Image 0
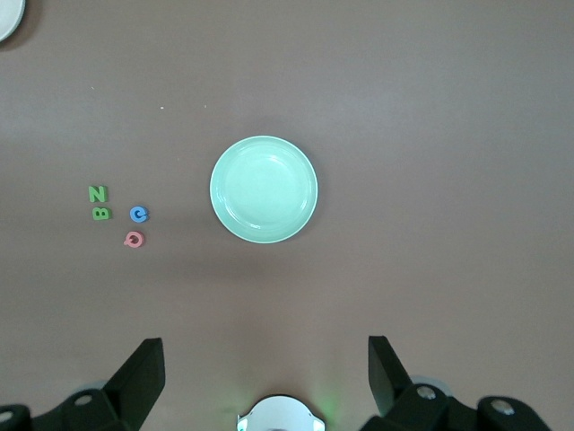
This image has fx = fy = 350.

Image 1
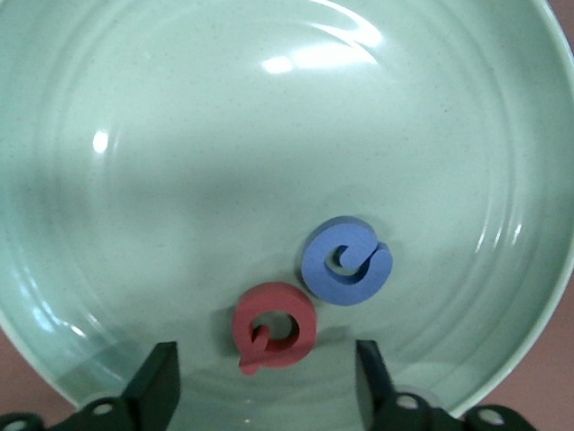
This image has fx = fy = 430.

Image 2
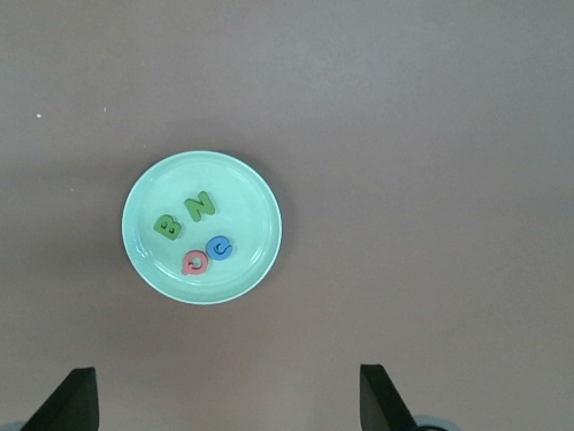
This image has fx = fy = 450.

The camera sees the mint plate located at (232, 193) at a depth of 56 cm.
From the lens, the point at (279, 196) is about 57 cm away.
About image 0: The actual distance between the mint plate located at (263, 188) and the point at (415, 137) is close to 30 cm.
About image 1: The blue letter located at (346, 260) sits 15 cm from the camera.
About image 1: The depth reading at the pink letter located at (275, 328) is 17 cm.
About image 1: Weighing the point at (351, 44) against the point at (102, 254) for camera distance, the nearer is the point at (351, 44).
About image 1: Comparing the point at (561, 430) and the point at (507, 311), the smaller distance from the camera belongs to the point at (507, 311).
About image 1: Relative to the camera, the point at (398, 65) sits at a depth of 14 cm.
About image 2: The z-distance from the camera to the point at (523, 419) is 69 cm.
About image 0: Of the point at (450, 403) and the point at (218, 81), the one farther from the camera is the point at (218, 81).
